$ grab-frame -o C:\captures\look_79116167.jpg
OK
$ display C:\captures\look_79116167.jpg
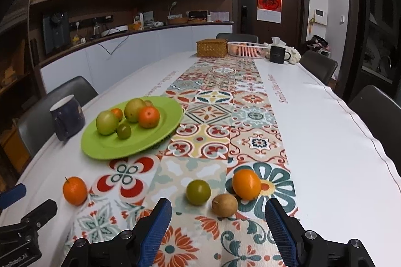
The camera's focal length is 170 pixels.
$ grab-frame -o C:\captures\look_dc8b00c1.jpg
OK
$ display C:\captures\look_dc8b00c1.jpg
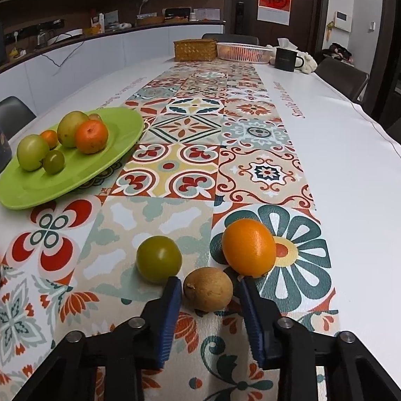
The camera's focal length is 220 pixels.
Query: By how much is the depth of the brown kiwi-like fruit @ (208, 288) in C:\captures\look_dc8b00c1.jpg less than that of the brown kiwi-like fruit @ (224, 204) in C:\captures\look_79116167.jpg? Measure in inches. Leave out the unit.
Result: 2.4
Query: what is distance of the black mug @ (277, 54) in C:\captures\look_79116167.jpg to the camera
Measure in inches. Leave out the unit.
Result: 30.3
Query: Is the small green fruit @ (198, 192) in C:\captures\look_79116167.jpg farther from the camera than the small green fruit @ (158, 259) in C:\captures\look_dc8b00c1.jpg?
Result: Yes.
